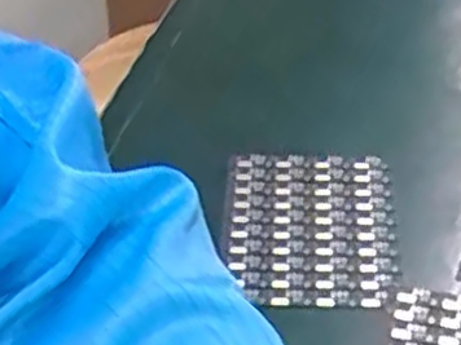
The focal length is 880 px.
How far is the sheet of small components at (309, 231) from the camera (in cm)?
41.7
